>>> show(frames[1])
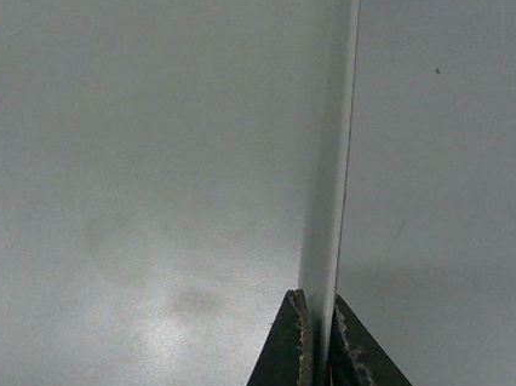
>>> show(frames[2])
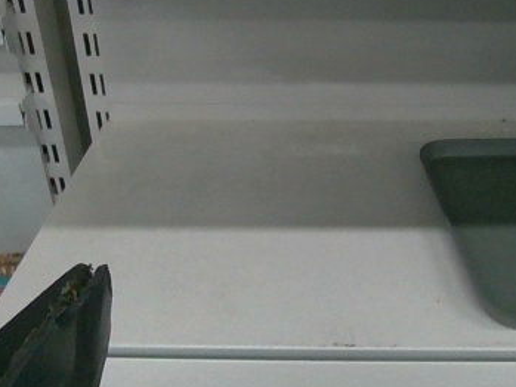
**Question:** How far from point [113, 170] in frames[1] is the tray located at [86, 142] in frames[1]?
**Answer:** 0.014 metres

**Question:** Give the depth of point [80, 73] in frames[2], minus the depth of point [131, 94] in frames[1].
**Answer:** 0.549 metres

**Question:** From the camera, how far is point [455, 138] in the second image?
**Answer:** 0.671 metres

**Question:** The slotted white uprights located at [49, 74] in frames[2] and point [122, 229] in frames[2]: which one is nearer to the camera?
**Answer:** point [122, 229] in frames[2]

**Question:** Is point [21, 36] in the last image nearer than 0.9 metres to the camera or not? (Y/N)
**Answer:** Y

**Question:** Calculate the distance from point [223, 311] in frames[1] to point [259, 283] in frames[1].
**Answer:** 0.010 metres

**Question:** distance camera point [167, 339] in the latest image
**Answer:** 0.437 metres

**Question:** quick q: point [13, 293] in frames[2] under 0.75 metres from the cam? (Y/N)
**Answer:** Y

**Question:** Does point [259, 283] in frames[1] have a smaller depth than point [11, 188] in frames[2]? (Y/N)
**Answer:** Y

